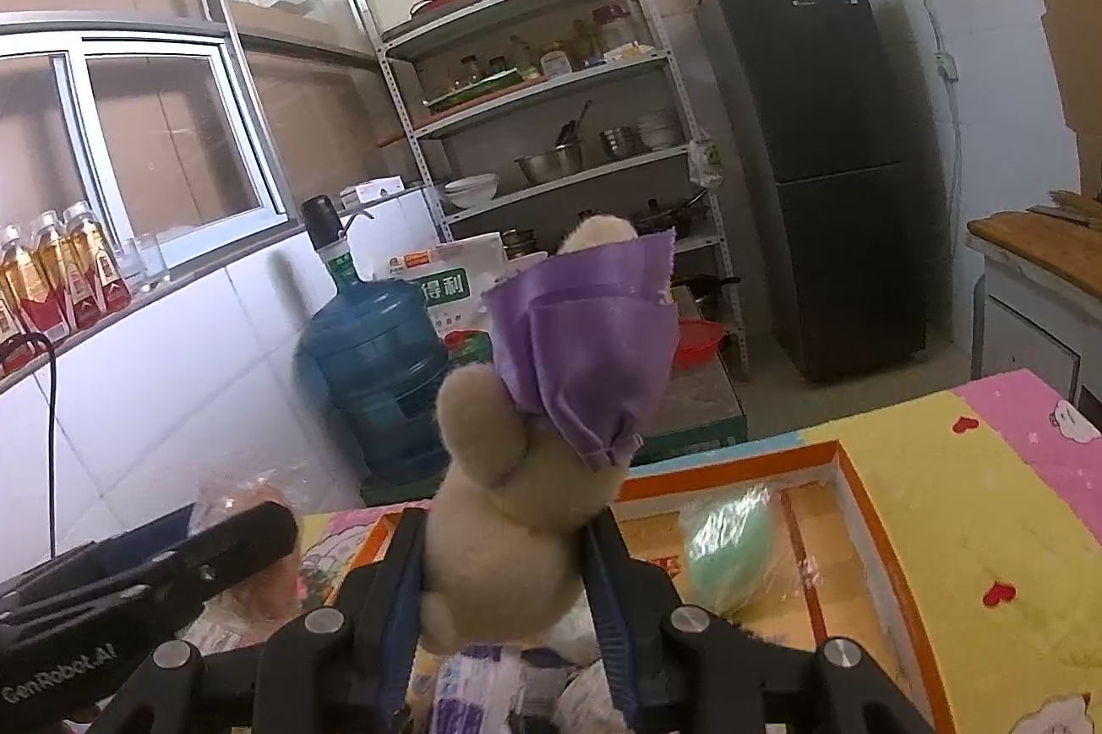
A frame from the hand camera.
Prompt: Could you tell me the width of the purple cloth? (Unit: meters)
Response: 0.035 metres.

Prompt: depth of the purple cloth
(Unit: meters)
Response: 0.091 metres.

